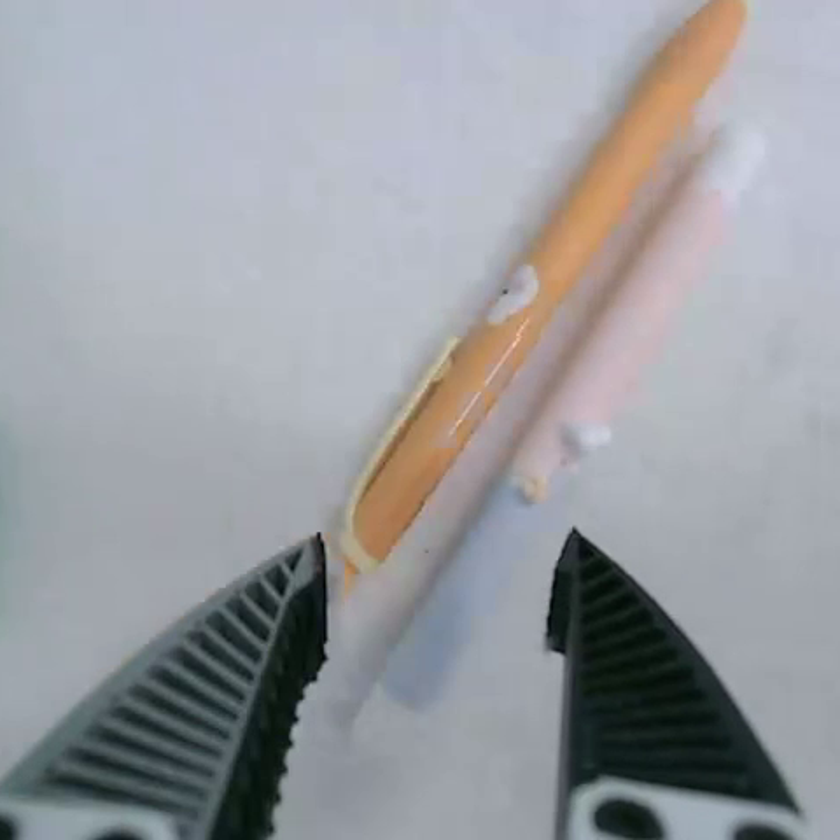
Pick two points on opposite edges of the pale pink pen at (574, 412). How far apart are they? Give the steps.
Actual size ≈ 13.7 cm
Edges: (387, 689), (760, 141)
Size in pixels = √((760 − 387)² + (689 − 141)²) = 663 px
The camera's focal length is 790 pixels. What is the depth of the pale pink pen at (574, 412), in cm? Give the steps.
Distance from the camera = focal length × actual size / size in pixels = 790 × 13.7 / 663 = 16.3 cm
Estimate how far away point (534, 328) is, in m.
0.159
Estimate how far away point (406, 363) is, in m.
0.168
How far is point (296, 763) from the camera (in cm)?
16.9
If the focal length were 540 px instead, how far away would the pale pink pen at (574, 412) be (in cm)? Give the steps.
Distance from the camera = focal length × actual size / size in pixels = 540 × 13.7 / 663 = 11.2 cm
